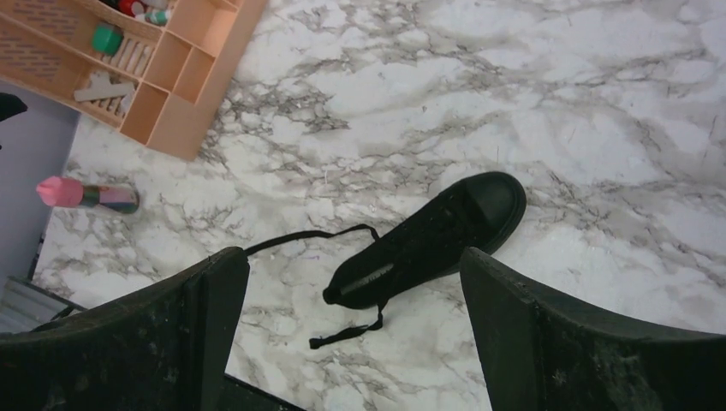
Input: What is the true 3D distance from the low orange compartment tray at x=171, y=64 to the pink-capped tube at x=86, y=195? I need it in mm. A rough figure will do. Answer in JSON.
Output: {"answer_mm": 229}
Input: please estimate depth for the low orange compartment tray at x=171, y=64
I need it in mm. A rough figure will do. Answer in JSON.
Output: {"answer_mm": 546}
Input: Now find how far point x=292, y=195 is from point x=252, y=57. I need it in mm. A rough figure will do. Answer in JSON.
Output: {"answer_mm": 238}
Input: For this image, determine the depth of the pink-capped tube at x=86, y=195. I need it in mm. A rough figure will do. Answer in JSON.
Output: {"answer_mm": 537}
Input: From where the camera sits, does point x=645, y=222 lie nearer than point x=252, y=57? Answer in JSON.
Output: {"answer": true}
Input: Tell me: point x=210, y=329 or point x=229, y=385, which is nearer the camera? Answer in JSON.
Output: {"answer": "point x=210, y=329"}
